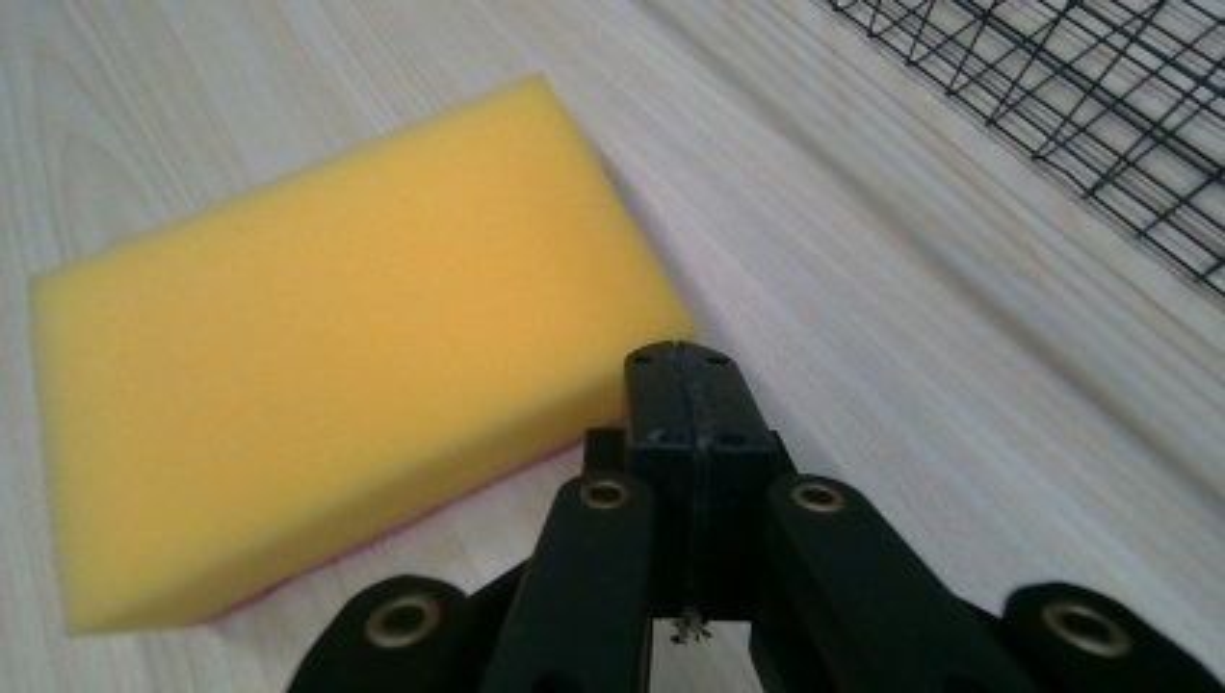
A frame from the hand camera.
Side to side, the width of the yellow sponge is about 71 millimetres.
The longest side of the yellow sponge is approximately 109 millimetres.
